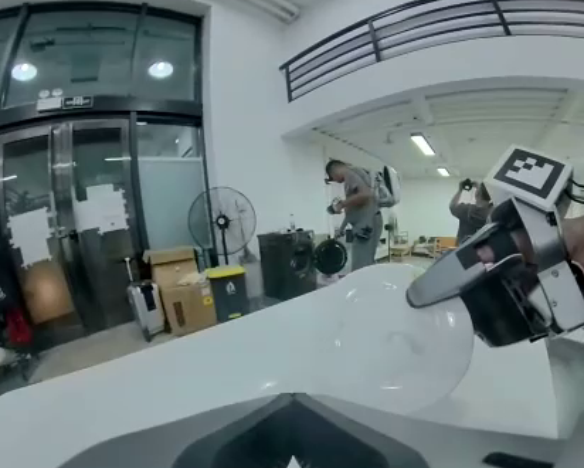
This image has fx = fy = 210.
Determine whether pixel (238, 207) is positioned farther from the camera than pixel (440, 132).
no
How far does the camera sit from pixel (139, 258)?
2.24 m
How long would a straight line from pixel (238, 207) to pixel (321, 264) be?
1.34 m
From this vantage point, how far off is pixel (321, 264)?
2.90 m
does pixel (220, 98) exceed 6 m in distance from the camera
no
